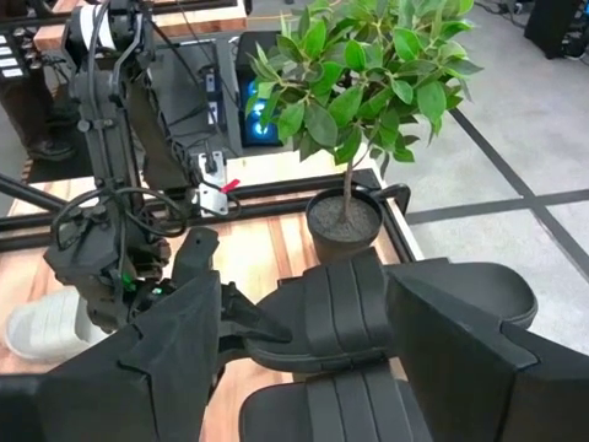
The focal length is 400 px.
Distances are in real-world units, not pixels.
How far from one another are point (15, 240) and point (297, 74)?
2.106 ft

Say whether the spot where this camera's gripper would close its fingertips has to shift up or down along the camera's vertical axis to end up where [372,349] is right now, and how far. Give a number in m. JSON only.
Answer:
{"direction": "down", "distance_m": 0.094}

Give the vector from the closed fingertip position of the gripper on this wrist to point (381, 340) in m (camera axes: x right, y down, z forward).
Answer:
(0.069, 0.086, 0.240)

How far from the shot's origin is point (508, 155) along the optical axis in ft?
7.43

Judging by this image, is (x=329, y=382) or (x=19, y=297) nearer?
(x=329, y=382)

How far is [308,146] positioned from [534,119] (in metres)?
2.60

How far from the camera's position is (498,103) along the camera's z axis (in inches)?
104.29

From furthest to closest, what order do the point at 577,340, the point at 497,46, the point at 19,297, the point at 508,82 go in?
the point at 497,46, the point at 508,82, the point at 577,340, the point at 19,297

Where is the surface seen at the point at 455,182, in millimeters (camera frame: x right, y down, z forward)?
(836, -202, 2113)

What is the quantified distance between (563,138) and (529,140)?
20.6 cm

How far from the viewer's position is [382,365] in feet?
1.14

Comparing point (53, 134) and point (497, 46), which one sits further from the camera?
point (497, 46)

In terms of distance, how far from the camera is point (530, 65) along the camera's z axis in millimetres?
3010

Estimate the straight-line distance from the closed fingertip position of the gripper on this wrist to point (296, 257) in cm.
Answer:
59.5

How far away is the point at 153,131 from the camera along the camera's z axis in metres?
0.55

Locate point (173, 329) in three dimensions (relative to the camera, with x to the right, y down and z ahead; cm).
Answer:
(-2.2, 1.9, 7.0)

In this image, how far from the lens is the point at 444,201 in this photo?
6.594ft

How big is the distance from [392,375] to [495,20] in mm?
4188

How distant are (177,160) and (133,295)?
0.944ft

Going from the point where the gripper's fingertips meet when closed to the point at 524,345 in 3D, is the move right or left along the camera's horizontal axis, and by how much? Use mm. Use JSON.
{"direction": "right", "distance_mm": 33}

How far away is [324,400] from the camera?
335 mm

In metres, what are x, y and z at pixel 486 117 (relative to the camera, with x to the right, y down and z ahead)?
(1.196, -0.648, 2.535)

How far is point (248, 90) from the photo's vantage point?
6.311 ft

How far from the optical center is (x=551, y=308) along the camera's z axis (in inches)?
62.82

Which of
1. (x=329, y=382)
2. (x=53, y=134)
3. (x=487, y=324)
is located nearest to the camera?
(x=487, y=324)

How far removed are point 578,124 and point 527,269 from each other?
1.30 metres

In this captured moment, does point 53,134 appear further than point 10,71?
Yes
